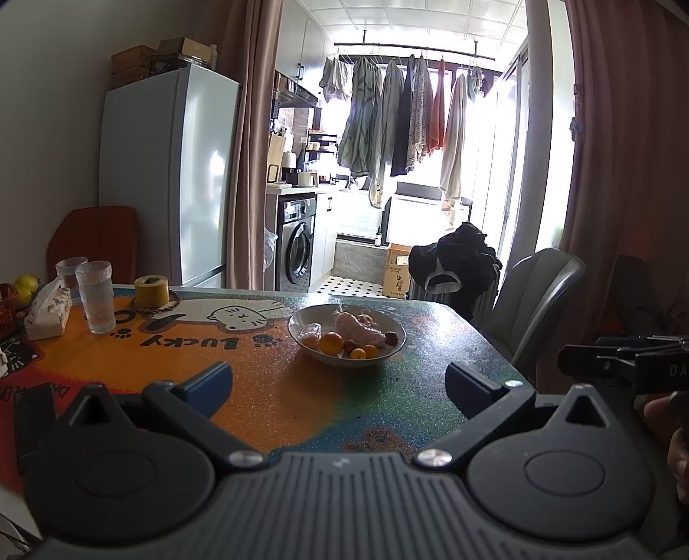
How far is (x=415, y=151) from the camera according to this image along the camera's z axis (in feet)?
7.002

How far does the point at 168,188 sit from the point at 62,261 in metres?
0.559

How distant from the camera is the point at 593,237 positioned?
104.2 centimetres

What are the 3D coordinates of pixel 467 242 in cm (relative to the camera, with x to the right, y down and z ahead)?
(58.1, -17.8, 144.0)

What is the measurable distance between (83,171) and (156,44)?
73.5 cm

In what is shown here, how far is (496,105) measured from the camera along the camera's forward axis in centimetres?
202.4

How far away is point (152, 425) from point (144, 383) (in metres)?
0.400

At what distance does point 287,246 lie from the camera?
2045 millimetres

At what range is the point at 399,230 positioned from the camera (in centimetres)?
307.5

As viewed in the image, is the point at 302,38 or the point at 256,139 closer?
the point at 256,139

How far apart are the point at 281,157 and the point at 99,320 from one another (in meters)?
1.718

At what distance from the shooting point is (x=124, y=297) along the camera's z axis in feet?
2.059

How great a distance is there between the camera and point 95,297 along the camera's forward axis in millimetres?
449

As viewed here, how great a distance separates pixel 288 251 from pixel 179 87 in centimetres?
128.6

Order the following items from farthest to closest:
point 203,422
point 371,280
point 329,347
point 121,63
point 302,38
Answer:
point 371,280 > point 302,38 > point 121,63 > point 329,347 > point 203,422

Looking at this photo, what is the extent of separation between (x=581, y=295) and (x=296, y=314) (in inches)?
49.70

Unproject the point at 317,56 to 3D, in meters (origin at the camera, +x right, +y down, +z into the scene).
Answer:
(-0.204, -1.779, 2.105)

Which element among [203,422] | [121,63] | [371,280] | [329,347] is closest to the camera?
[203,422]

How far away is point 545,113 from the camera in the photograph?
114.7 cm

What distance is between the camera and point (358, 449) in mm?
341

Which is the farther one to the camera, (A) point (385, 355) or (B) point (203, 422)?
(A) point (385, 355)

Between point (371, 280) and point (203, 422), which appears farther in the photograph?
point (371, 280)

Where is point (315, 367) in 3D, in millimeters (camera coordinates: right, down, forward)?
(-47, 139, 497)
